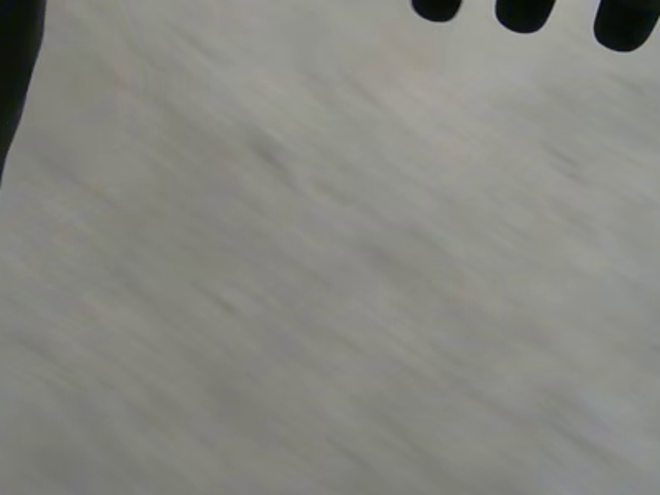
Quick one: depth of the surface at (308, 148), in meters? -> 0.651 meters.
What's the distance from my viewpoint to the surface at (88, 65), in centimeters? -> 61.3 centimeters.
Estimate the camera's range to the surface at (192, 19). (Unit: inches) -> 25.4 inches.
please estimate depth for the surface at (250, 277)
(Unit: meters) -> 0.615 meters.
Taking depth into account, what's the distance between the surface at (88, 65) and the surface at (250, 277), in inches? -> 10.0 inches.
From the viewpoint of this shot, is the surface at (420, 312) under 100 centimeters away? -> Yes.
